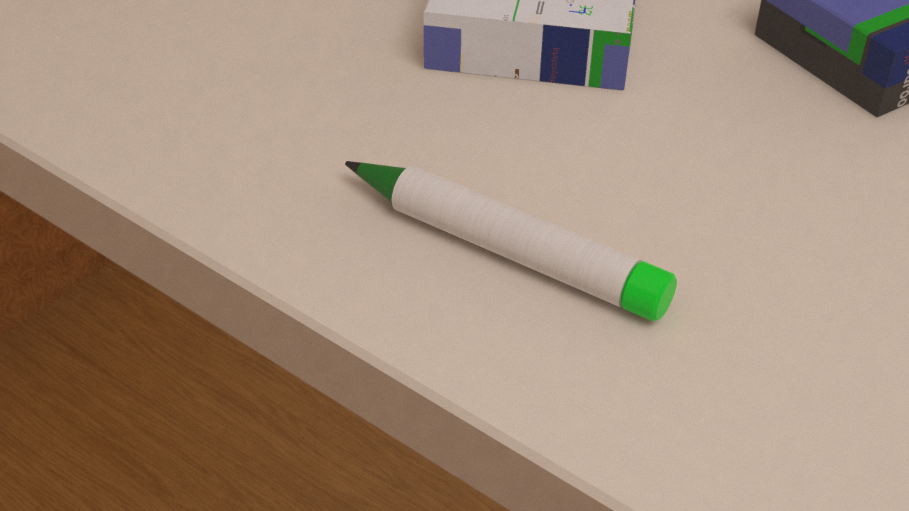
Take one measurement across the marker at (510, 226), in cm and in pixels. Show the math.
Real size ≈ 1.5 cm
Endpoints: (498, 254), (518, 209)
Size in the image = sqrt((518 - 498)^2 + (254 - 209)^2) = 49 px
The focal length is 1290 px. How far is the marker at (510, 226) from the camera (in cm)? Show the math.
Depth = focal length * real size / size in the image = 1290 * 1.5 / 49 = 39.5 cm
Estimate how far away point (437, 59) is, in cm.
46.7
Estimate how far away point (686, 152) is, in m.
0.44
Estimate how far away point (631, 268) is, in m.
0.37
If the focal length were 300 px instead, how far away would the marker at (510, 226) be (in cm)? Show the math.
Depth = focal length * real size / size in the image = 300 * 1.5 / 49 = 9.2 cm
